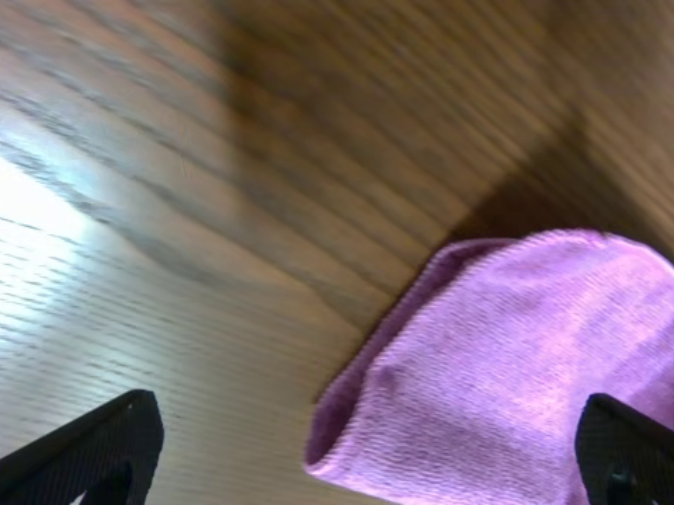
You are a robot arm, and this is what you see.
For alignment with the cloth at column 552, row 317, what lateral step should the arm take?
Right by 8.2 cm

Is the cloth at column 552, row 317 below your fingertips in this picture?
No

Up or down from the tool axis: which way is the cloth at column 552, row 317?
Down

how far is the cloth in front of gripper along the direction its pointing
9.4 cm

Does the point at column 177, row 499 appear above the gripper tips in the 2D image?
No

